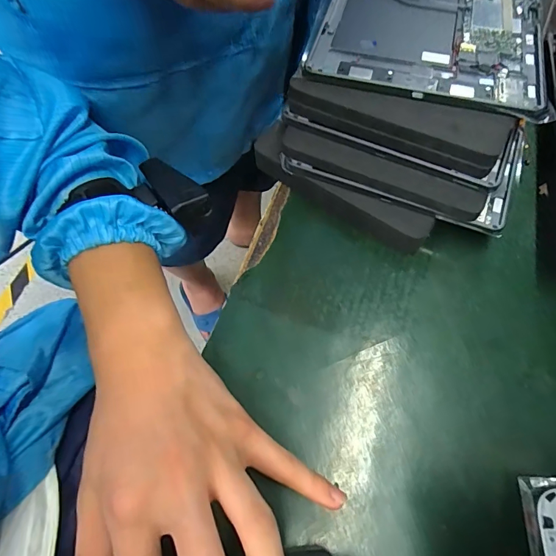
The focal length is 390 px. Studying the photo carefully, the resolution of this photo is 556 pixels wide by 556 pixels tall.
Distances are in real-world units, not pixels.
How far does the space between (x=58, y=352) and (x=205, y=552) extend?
0.293 metres

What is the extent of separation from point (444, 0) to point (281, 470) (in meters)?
0.368

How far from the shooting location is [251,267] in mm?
291

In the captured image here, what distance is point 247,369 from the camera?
0.255 meters

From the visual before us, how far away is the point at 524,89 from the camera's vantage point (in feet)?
0.819

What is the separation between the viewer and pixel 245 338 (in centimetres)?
26.4

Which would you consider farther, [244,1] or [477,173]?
[477,173]

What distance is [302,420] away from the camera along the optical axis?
0.250 meters

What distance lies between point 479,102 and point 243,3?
16.3 centimetres

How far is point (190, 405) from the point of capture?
0.683 ft

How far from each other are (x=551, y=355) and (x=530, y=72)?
0.199 m

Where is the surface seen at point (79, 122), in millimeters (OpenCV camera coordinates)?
(-139, -111, 276)

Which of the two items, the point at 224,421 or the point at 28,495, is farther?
the point at 28,495

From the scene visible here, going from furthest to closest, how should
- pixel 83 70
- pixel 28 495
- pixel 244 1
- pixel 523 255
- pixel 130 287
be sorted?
pixel 28 495
pixel 83 70
pixel 523 255
pixel 130 287
pixel 244 1

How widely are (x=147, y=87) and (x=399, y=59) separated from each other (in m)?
0.207

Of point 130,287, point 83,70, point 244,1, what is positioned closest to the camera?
point 244,1

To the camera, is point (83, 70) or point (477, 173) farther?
point (83, 70)

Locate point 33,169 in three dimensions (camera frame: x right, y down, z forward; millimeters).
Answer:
(-158, -71, 258)

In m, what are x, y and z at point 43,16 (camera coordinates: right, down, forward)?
(-0.165, -0.185, 0.273)

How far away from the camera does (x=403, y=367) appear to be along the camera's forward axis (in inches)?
9.86

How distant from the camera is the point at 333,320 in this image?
10.63 inches

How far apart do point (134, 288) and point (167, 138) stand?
199mm

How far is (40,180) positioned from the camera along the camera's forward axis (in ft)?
0.840
